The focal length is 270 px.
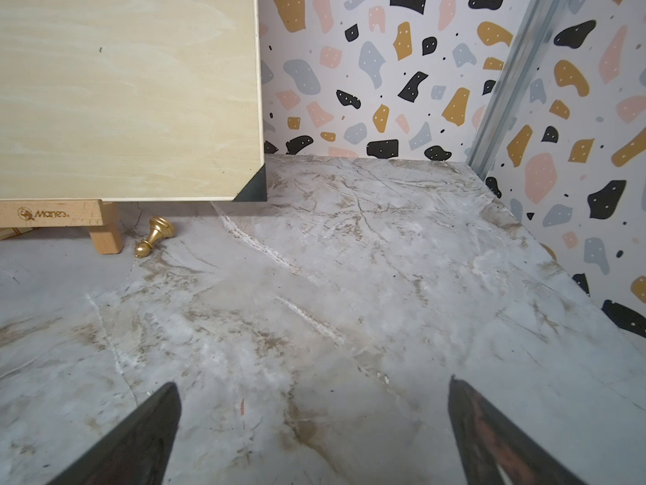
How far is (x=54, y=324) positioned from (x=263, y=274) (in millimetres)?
160

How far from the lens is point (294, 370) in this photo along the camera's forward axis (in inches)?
7.55

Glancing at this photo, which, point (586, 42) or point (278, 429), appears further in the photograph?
point (586, 42)

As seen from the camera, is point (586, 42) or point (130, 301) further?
point (586, 42)

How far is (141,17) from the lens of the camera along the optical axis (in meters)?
0.205

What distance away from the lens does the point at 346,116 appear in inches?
17.72

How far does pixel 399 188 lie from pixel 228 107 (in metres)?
0.251

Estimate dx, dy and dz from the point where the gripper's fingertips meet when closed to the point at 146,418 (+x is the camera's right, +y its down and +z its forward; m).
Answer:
(-0.047, -0.004, -0.021)

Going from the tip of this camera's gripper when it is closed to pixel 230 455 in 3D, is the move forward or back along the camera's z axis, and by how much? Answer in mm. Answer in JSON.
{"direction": "forward", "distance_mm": 59}

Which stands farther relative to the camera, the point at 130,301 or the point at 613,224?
the point at 613,224

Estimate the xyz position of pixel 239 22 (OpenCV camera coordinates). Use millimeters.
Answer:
(-68, -166, 217)

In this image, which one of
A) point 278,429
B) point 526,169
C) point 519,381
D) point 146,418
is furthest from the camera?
point 526,169

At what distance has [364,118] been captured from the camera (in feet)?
1.484

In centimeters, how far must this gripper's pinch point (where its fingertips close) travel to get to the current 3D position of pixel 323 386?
9.9

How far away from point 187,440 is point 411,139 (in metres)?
0.479

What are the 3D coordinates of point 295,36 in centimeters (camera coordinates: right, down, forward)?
(-3.9, -27.2, 38.3)

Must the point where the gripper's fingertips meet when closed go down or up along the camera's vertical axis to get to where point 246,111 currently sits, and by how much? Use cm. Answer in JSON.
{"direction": "up", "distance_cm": 15.6}

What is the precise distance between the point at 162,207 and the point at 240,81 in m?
0.174

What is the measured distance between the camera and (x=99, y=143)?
0.728 ft

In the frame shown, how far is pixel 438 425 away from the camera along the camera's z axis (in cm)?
17.5

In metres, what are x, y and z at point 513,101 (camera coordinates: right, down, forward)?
(0.289, -0.200, 0.421)

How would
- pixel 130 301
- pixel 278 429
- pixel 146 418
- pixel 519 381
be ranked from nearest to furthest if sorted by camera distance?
pixel 146 418
pixel 278 429
pixel 519 381
pixel 130 301

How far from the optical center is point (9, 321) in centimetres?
20.0

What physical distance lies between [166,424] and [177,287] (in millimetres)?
170

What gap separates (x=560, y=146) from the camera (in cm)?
35.9

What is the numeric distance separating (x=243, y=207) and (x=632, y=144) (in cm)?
41.6

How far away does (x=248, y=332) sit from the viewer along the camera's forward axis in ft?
0.689
